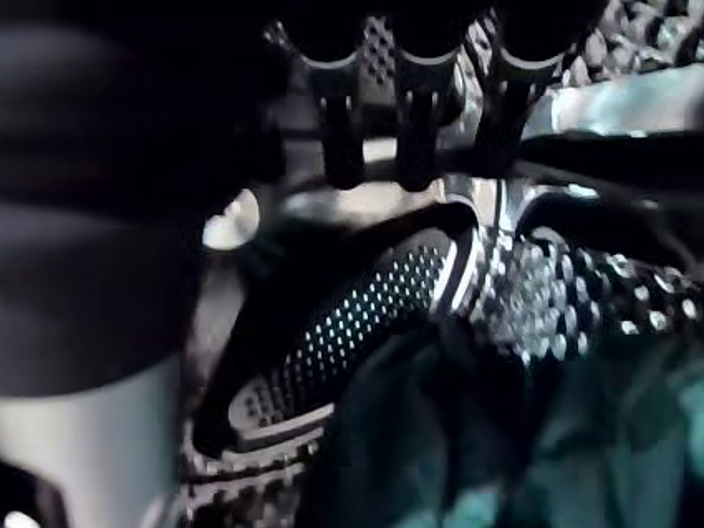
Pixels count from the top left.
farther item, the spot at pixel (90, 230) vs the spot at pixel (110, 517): The spot at pixel (110, 517).
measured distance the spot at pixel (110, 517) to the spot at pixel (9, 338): 2 inches.
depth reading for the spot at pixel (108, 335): 4 inches.
